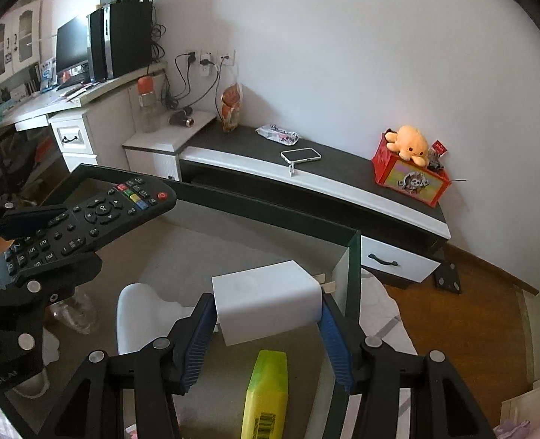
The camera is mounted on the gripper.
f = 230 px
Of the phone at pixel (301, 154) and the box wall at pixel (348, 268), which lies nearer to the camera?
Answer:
The box wall.
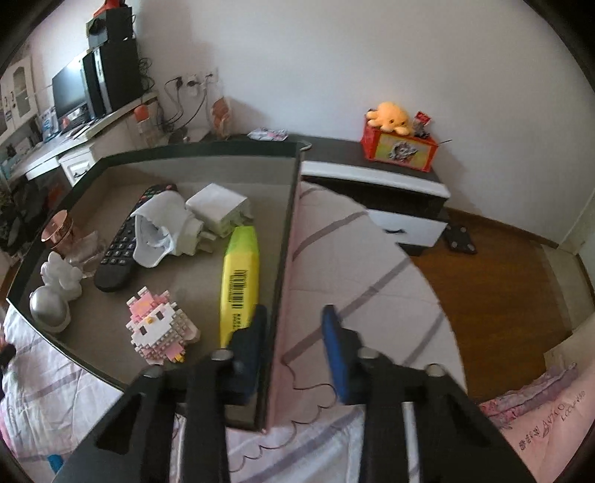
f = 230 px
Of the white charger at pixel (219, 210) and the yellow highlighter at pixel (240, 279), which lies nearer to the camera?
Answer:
The yellow highlighter.
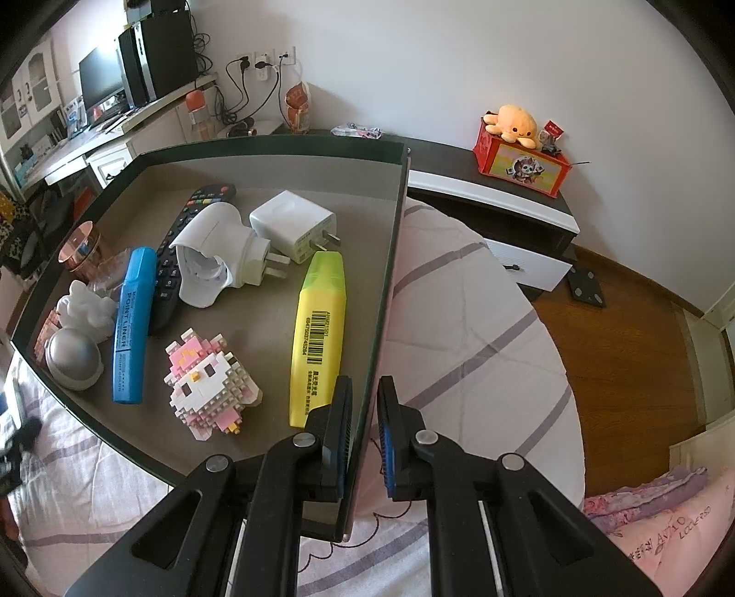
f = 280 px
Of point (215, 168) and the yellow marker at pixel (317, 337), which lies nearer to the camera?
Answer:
The yellow marker at pixel (317, 337).
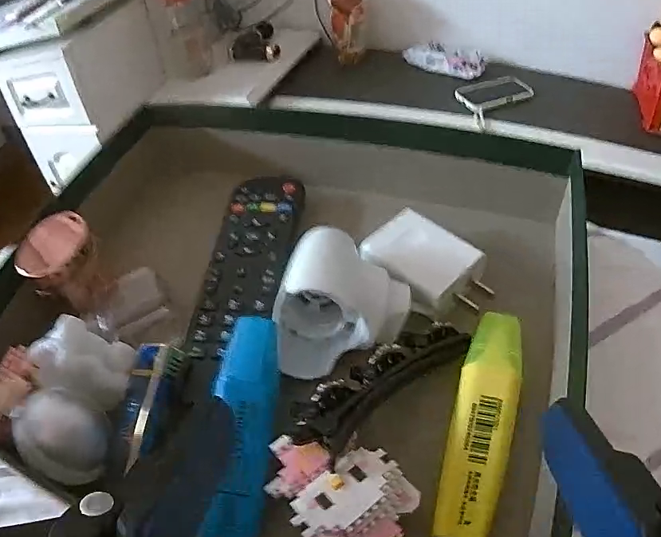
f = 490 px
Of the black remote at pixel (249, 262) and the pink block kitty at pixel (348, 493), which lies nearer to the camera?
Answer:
The pink block kitty.
